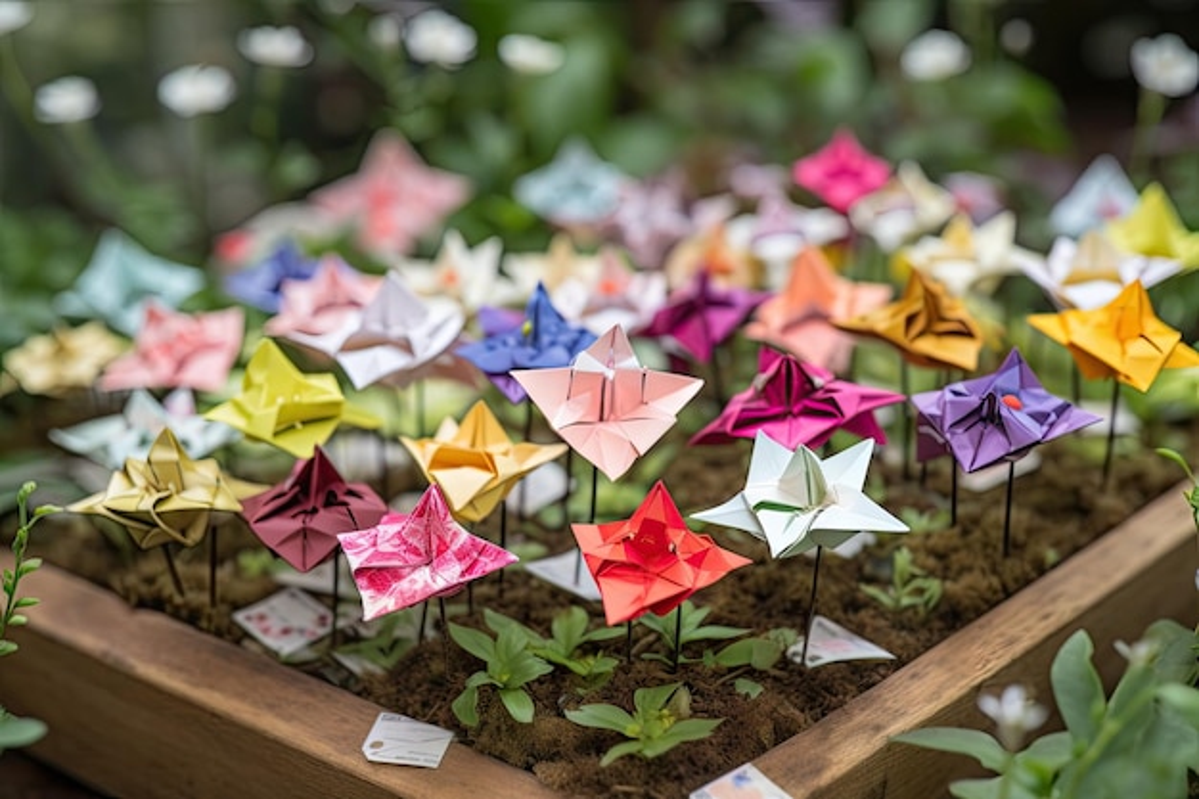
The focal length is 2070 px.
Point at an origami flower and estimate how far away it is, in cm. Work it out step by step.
Position in the image: (803, 499)
Edges: (692, 514), (906, 525)
Size in the image = √((906 - 692)² + (525 - 514)²) = 214 px
Physical size ≈ 7.4 cm
Depth = focal length × physical size / size in the image = 2070 × 7.4 / 214 = 71.6 cm
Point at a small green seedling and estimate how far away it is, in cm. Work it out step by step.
Position in the image: (648, 723)
Edges: (567, 717), (723, 719)
Size in the image = √((723 - 567)² + (719 - 717)²) = 156 px
Physical size ≈ 5.3 cm
Depth = focal length × physical size / size in the image = 2070 × 5.3 / 156 = 70.3 cm
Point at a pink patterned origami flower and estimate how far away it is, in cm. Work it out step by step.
Position in the image: (416, 556)
Edges: (353, 570), (510, 552)
Size in the image = √((510 - 353)² + (570 - 552)²) = 158 px
Physical size ≈ 5.4 cm
Depth = focal length × physical size / size in the image = 2070 × 5.4 / 158 = 70.7 cm
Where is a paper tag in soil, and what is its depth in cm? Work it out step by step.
Position in the image: (286, 621)
Edges: (236, 621), (332, 619)
Size in the image = √((332 - 236)² + (621 - 619)²) = 96 px
Physical size ≈ 3.7 cm
Depth = focal length × physical size / size in the image = 2070 × 3.7 / 96 = 79.8 cm
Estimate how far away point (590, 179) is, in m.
1.026
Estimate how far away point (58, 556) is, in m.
0.866
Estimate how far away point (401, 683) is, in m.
0.759
